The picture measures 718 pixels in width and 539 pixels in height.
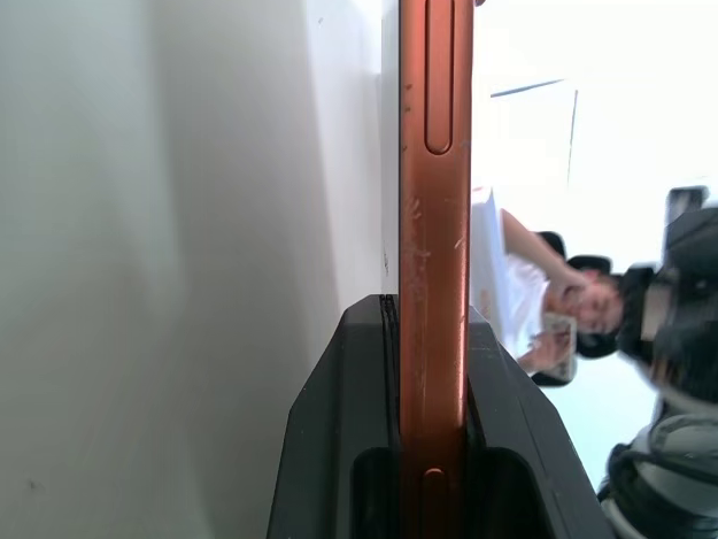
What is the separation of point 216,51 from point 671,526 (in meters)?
0.32

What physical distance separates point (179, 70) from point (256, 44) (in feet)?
0.13

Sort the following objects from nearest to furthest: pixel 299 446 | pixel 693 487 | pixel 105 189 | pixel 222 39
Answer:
1. pixel 299 446
2. pixel 105 189
3. pixel 222 39
4. pixel 693 487

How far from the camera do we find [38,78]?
7.6cm

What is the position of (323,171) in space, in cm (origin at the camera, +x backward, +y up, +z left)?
(-17.2, 3.7, 1.3)

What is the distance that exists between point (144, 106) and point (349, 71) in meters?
0.13

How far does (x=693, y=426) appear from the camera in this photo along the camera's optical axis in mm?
231

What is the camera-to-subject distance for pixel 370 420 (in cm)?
6.2

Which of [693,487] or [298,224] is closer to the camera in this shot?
[298,224]

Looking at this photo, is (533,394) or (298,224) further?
(298,224)

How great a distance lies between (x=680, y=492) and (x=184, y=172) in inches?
11.72

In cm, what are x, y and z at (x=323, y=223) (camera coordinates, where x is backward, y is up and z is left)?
(-16.8, 1.7, 1.3)

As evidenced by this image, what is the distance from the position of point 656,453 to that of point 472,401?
0.25 m

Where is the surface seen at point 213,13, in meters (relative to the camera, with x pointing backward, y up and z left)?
(-0.119, 0.068, 0.039)

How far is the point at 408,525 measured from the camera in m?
0.06

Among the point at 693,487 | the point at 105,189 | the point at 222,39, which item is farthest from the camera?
the point at 693,487

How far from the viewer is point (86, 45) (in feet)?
0.28

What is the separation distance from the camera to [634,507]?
25.9 centimetres

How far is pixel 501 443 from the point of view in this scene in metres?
0.06

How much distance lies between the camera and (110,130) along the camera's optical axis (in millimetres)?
88

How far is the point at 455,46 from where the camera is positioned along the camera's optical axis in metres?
0.06
